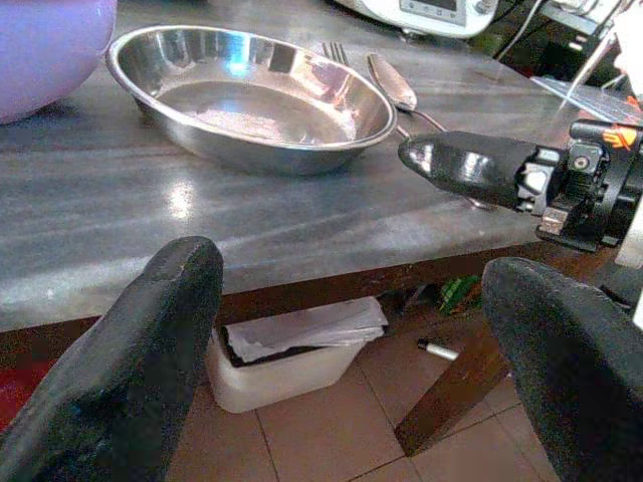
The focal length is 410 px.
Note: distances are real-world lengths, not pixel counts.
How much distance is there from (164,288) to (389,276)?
0.160 meters

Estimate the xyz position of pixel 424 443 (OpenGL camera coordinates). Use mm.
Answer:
(207, -409, -824)

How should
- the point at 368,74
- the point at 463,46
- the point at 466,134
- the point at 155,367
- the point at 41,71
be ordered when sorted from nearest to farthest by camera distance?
the point at 155,367 < the point at 41,71 < the point at 466,134 < the point at 368,74 < the point at 463,46

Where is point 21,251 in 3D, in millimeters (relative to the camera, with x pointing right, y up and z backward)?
(-104, -3, -138)

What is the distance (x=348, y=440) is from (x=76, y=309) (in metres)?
0.805

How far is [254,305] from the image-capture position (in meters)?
0.186

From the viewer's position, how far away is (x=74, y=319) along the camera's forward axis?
142 mm

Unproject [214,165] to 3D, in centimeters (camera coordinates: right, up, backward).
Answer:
(-5.6, 4.0, -20.8)

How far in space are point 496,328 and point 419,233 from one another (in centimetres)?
12.1

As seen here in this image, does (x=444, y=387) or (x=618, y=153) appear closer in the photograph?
(x=618, y=153)

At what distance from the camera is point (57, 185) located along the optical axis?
168 mm

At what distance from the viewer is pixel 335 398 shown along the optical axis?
891 mm

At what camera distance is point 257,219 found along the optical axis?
0.185 meters

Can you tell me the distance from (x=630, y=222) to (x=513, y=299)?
0.127 meters

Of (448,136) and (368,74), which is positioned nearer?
(448,136)

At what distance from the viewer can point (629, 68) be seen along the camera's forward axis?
0.173m

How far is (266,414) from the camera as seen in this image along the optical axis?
32.40 inches

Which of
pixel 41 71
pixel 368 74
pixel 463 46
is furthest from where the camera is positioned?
pixel 463 46

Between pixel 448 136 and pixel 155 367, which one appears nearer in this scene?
pixel 155 367

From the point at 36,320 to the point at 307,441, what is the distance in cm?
77.3

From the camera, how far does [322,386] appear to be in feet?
2.852

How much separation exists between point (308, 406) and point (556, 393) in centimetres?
85.3

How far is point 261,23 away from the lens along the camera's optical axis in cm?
44.7
